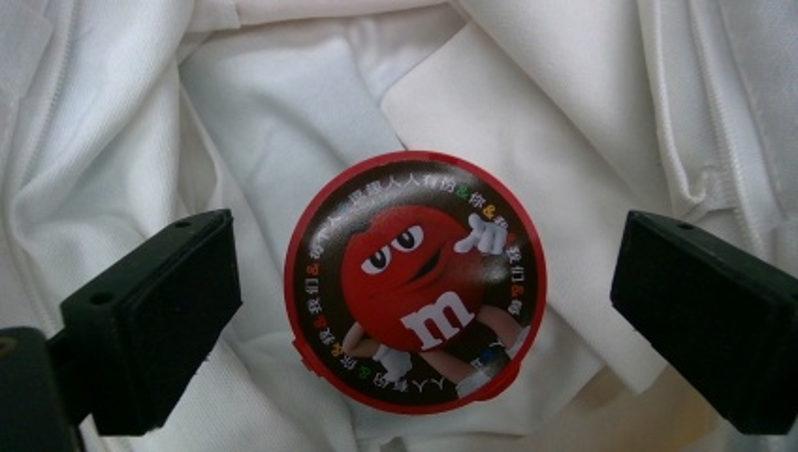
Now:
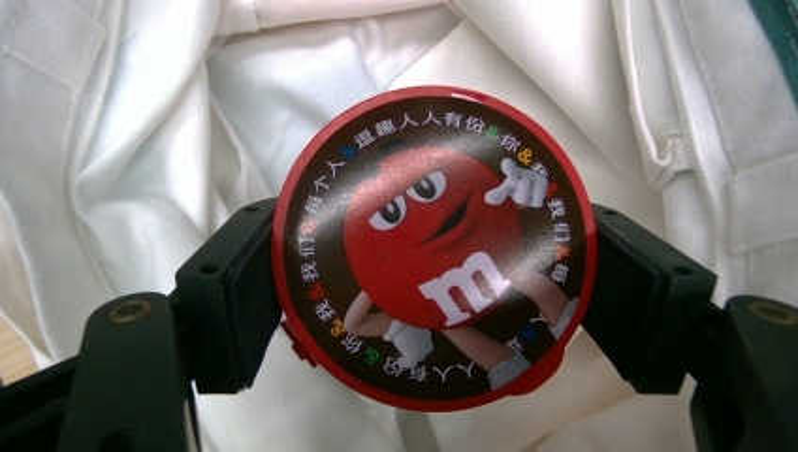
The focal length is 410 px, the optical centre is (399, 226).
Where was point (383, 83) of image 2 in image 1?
[378, 91]
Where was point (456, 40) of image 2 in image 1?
[461, 44]
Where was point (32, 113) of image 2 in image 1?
out of view
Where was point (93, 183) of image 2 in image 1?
[36, 202]
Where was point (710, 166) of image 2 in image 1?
[754, 208]
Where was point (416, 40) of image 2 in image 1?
[417, 42]
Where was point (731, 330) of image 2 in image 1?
on the gripper
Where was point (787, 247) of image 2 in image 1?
out of view
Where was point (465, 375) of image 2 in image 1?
moved
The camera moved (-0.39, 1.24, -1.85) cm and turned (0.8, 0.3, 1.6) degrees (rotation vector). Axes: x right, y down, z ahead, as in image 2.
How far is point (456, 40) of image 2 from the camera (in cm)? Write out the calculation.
Match in image 1: (461, 44)
Lens distortion: small
Corrected for the turn = (461, 44) rotated by (-0.8, -0.3, -1.6) degrees = (453, 49)
Shift in y = 49 − 40 = 9 px, too small to triangulate
Depth by eye ≈ 19.6 cm
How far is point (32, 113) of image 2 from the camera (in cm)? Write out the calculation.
Match in image 1: out of view, so can't triangulate
Depth by eye ≈ 12.3 cm
